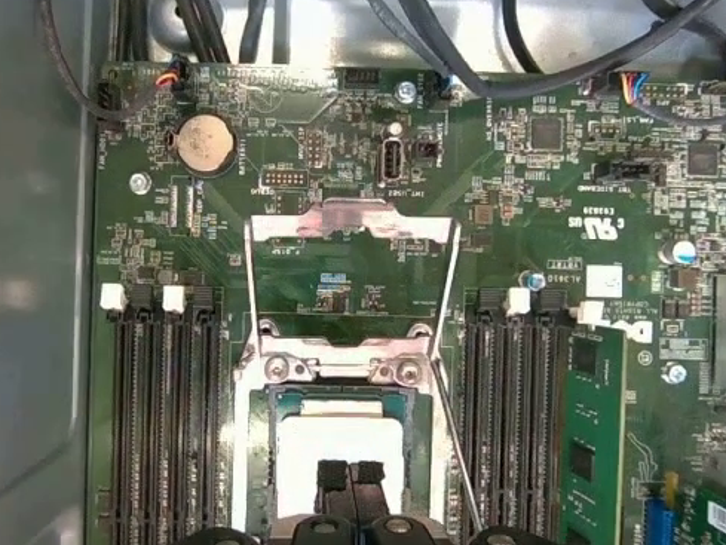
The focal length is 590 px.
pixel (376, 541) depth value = 11 centimeters
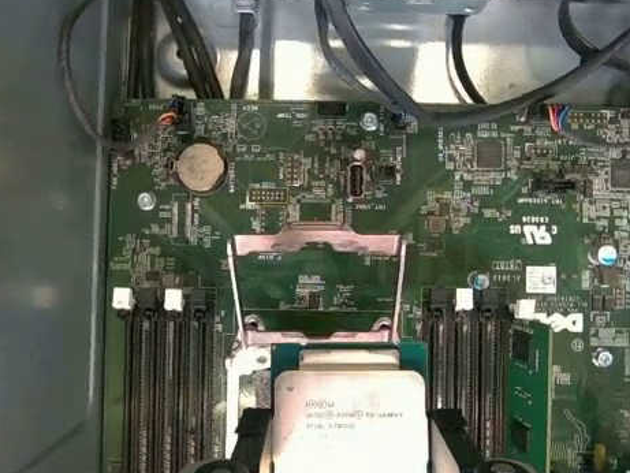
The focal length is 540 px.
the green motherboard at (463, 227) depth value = 23 centimeters
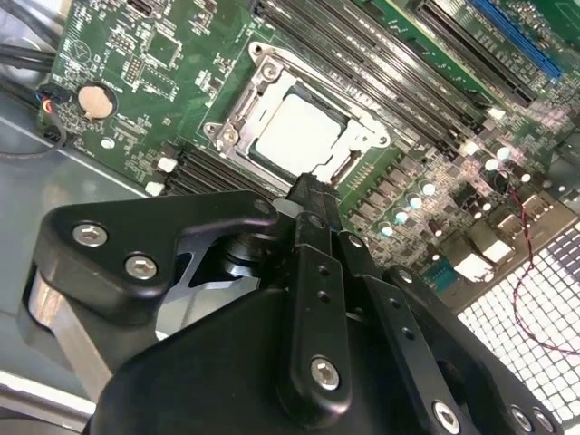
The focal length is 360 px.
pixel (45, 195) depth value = 20 centimeters
